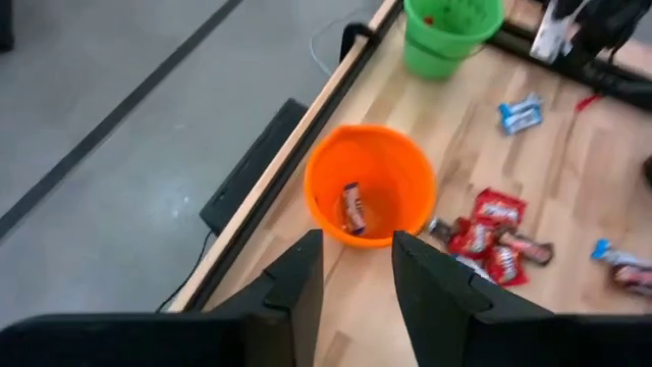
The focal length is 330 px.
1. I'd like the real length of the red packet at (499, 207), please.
80 millimetres
